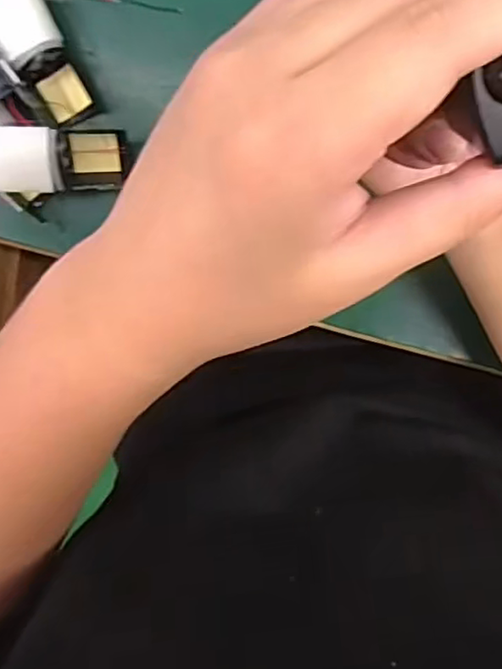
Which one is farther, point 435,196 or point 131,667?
point 131,667

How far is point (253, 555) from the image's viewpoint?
0.916ft

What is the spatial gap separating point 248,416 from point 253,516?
74 mm

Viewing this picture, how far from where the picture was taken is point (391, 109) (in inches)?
5.27

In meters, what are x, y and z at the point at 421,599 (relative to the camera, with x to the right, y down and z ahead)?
(0.068, 0.104, 0.253)

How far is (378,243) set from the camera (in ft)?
0.572

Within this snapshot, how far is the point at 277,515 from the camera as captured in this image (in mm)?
304

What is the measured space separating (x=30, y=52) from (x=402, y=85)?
0.291 m

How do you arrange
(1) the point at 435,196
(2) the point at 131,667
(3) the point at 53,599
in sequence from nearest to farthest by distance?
(1) the point at 435,196, (2) the point at 131,667, (3) the point at 53,599

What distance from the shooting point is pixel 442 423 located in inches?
14.07

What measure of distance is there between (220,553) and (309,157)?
192 millimetres

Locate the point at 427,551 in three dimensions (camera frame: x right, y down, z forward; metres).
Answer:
(0.077, 0.093, 0.273)

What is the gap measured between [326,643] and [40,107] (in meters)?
0.316

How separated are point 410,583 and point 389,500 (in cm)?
5.4

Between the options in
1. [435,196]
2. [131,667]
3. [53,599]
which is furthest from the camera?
[53,599]

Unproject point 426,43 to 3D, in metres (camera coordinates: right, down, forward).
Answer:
(0.037, -0.062, 0.128)

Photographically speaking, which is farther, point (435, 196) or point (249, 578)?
point (249, 578)

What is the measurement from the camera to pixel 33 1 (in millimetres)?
350

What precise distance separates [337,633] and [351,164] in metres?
0.182

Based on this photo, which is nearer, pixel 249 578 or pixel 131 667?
pixel 131 667

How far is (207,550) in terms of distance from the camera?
276 mm

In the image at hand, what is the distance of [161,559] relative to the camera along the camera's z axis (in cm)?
26.6

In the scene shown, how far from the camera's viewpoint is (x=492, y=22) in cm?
12.7
